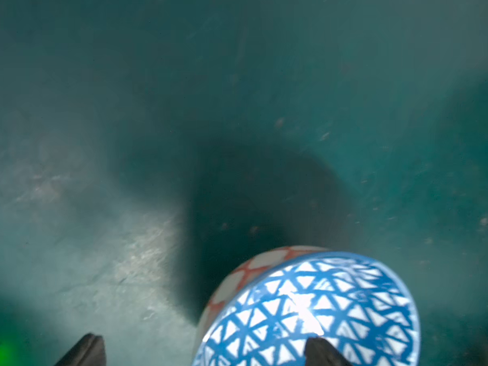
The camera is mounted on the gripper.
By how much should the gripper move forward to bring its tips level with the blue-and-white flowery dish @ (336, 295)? Around 5.5 cm.
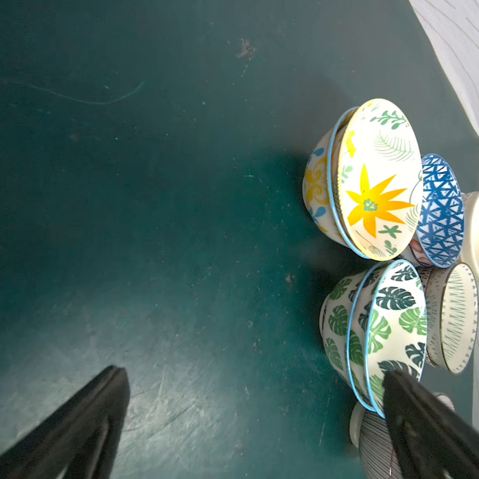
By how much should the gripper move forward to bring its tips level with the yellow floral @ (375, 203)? Around 18.3 cm.
